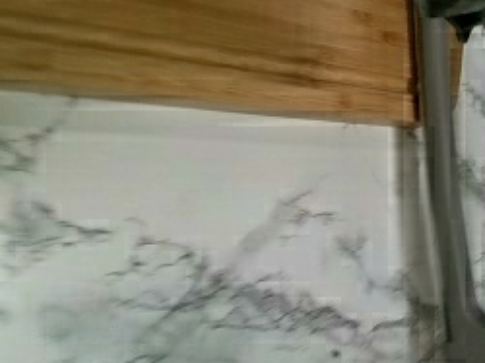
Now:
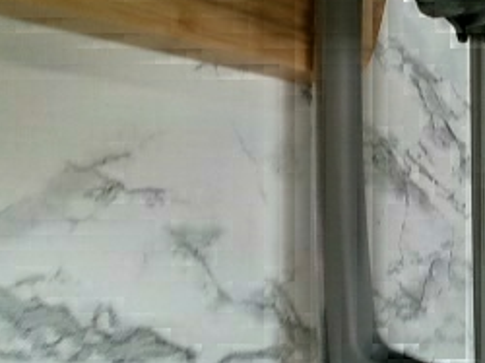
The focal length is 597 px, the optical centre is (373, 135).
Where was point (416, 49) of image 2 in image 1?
[482, 88]
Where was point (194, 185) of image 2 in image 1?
[349, 208]
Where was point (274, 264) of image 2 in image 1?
[400, 259]
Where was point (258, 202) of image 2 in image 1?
[388, 217]
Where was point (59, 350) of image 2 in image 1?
[281, 324]
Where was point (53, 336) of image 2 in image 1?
[278, 315]
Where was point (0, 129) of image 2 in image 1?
[241, 184]
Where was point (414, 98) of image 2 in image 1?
[484, 126]
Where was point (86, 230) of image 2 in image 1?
[291, 244]
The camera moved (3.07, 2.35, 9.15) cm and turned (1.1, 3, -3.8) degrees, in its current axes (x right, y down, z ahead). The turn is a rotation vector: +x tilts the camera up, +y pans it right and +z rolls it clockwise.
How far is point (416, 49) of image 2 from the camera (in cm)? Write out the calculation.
In image 1: (482, 88)
Lens distortion: small
With the camera's turn undone = (482, 88) rotated by (-1.1, -3, 3.8) degrees = (452, 106)
Disparity in y = 106 - 49 = 57 px
Pixels from centre = 106 - 135 = -29 px
Depth = (focal length * move down - pixels from centre * move ahead) / disparity = (597 * 2.35 - (-29) * 9.15) / 57 = (1402.95 - (-265.35)) / 57 = 1668.3 / 57 = 29.3 cm
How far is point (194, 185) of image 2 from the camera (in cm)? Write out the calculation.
In image 1: (349, 208)
Lens distortion: small
With the camera's turn undone = (349, 208) rotated by (-1.1, -3, 3.8) degrees = (312, 217)
Disparity in x = 312 - 194 = 118 px
Pixels from centre = 312 - 373 = -61 px
Depth = (focal length * move right - pixels from centre * move ahead) / disparity = (597 * 3.07 - (-61) * 9.15) / 118 = (1832.79 - (-558.15)) / 118 = 2390.94 / 118 = 20.3 cm
